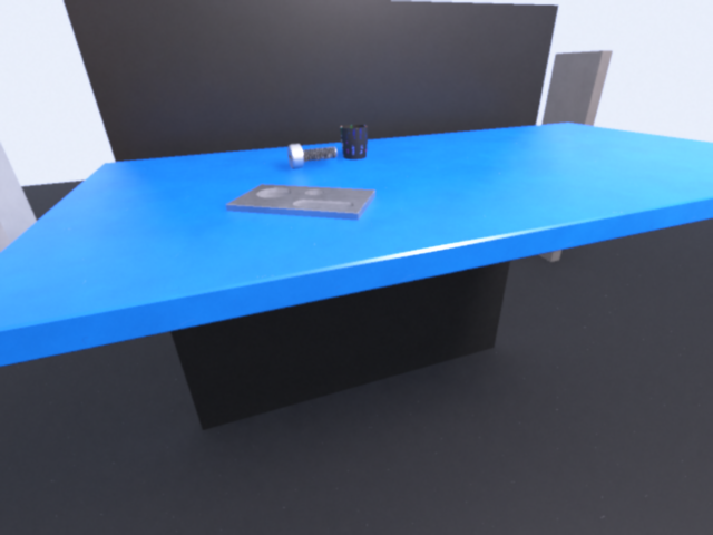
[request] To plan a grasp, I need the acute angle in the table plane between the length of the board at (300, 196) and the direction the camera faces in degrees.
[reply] Approx. 74°.
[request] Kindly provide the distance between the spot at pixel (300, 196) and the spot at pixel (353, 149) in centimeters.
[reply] Approx. 24 centimeters.
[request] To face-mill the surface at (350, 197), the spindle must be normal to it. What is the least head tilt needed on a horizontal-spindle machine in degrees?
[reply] Approx. 88°.
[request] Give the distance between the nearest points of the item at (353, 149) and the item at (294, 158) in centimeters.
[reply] Approx. 3 centimeters.
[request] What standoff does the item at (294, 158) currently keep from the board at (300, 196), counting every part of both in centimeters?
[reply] Approx. 10 centimeters.
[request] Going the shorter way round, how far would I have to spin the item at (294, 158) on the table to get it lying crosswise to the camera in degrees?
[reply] Approx. 23°.
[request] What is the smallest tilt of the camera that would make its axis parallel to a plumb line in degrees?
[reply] Approx. 62°.
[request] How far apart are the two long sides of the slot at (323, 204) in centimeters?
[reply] Approx. 3 centimeters.
